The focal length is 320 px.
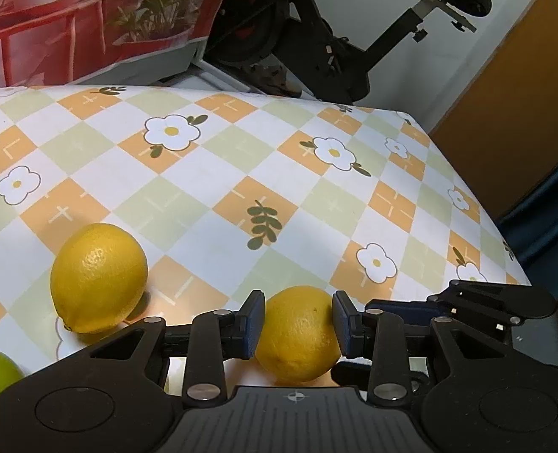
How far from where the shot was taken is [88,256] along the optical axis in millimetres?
140

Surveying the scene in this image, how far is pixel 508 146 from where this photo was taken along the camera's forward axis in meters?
0.618

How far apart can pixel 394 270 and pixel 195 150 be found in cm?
21.4

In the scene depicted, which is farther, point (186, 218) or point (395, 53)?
point (395, 53)

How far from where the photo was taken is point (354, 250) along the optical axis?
0.274 meters

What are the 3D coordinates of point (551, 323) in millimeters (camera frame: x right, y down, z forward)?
(169, 62, 136)

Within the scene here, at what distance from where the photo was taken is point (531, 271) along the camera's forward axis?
58.6 cm

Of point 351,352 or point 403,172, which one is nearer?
point 351,352

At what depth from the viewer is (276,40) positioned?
3.465ft

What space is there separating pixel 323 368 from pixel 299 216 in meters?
0.152

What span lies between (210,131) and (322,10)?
1.170m

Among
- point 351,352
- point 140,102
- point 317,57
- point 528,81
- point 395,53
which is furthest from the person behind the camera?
point 395,53

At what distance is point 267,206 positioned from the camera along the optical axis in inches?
10.63

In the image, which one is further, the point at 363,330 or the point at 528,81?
the point at 528,81

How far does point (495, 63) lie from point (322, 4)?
0.852 metres

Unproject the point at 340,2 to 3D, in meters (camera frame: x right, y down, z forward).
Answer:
(0.238, -0.924, 1.053)

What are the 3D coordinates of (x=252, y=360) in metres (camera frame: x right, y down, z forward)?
(-0.017, 0.085, 0.189)

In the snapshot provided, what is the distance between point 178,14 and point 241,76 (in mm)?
435

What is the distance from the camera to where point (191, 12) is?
0.866m

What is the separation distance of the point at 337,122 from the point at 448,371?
383mm

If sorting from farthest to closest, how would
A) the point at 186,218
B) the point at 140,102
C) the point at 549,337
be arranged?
the point at 140,102
the point at 186,218
the point at 549,337

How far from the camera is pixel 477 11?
645 millimetres

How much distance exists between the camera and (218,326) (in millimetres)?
97
